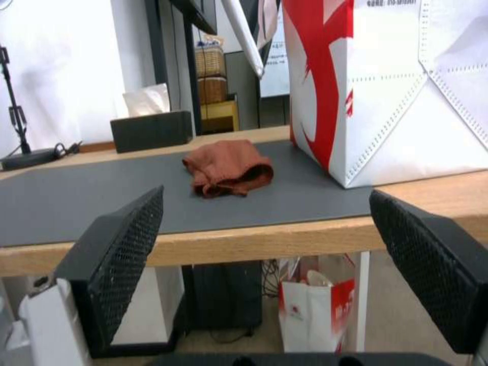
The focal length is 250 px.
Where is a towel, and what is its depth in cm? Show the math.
Position in the image: (226, 167)
Edge pixels: (191, 181), (265, 156)
Size in the image = sqrt((265 - 191)**2 + (181 - 156)**2) = 78 px
Real size ~ 10.6 cm
Depth = focal length * real size / size in the image = 250 * 10.6 / 78 = 34.0 cm
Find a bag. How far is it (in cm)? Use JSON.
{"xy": [392, 86], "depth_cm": 28.1}
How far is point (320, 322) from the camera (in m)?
0.942
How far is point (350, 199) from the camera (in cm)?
27.8
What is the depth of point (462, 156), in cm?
30.2
